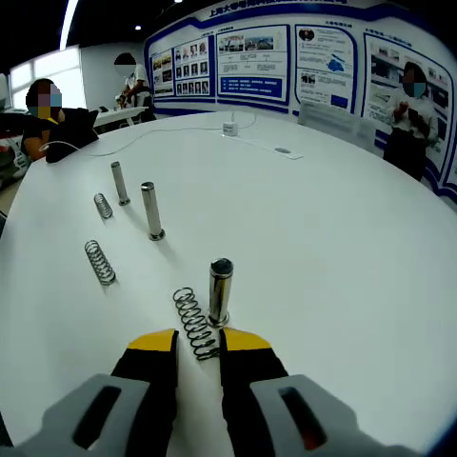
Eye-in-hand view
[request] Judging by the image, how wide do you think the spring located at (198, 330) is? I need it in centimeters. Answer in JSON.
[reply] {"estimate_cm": 1.6}
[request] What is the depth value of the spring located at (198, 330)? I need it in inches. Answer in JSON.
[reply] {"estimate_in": 4.9}
